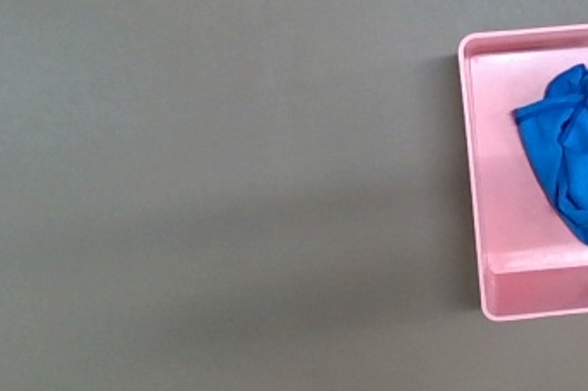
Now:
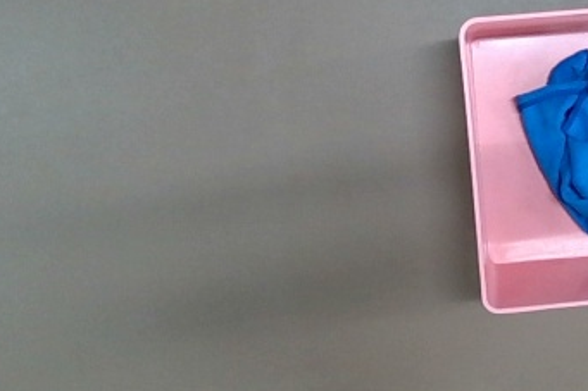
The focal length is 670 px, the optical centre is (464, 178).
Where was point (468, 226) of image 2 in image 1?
[468, 237]
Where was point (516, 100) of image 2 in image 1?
[514, 114]
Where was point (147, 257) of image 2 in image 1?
[153, 269]
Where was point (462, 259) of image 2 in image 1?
[463, 269]
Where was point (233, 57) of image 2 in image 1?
[239, 73]
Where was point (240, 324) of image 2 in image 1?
[244, 335]
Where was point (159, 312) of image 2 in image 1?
[164, 323]
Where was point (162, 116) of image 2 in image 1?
[169, 130]
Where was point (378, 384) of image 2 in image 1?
out of view
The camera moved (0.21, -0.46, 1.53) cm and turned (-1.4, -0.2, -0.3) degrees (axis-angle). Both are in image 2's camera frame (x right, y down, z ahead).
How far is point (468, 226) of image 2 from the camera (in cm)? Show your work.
Match in image 1: (468, 237)
Lens distortion: small
Corrected for the turn = (468, 237) rotated by (1.4, 0.2, 0.3) degrees = (470, 221)
Parallax in y = 221 - 226 = -5 px, too small to triangulate
Depth by eye ≈ 64.6 cm
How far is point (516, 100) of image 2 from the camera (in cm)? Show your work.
Match in image 1: (514, 114)
Lens distortion: small
Corrected for the turn = (514, 114) rotated by (1.4, 0.2, 0.3) degrees = (517, 98)
Parallax in y = 98 - 100 = -2 px, too small to triangulate
Depth by eye ≈ 62.3 cm
